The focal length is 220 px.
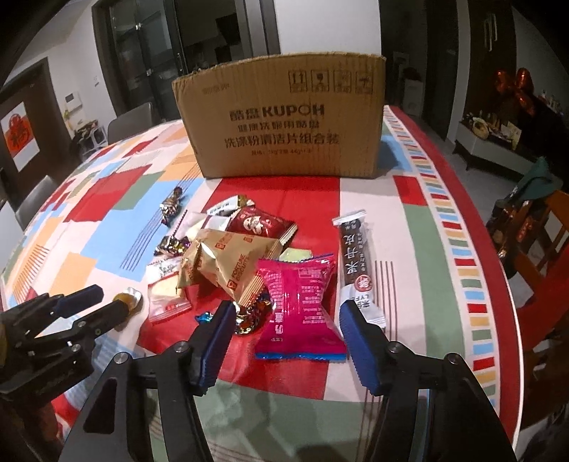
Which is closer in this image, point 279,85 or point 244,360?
point 244,360

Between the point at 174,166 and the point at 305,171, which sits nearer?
the point at 305,171

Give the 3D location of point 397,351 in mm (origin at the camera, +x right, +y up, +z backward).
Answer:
(37, -36, -61)

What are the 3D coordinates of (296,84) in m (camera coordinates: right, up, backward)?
(0.008, 0.156, -0.171)

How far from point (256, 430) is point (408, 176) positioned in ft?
1.030

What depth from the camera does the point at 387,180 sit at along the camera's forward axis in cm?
24.8

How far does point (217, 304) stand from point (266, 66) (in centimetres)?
22.1

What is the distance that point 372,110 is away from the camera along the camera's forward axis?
0.587 feet

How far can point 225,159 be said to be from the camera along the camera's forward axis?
25.7 centimetres

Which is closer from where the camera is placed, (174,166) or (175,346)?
(175,346)

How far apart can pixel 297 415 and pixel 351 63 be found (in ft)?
0.922

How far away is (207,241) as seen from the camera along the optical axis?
0.153 m

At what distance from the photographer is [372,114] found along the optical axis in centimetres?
18.3

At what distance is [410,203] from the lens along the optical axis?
8.57 inches

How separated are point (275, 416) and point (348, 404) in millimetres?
47

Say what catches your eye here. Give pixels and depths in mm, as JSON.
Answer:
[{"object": "gold crinkled foil biscuit bag", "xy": [228, 267], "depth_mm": 145}]

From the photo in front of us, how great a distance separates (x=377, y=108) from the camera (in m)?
0.176

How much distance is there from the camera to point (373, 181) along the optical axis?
0.813ft
